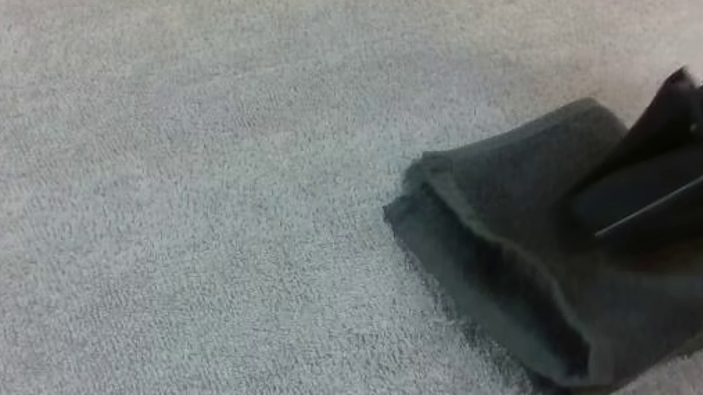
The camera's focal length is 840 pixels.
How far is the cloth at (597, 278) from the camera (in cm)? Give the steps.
Physical span ≈ 12.0 cm
Endpoints: (472, 145), (672, 357)
Span in pixels = sqrt((672 - 472)^2 + (357 - 145)^2) = 291 px
Depth = focal length * physical span / span in pixels = 840 * 12.0 / 291 = 34.6 cm
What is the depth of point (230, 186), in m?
0.333
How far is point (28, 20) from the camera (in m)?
0.352
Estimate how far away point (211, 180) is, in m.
0.332
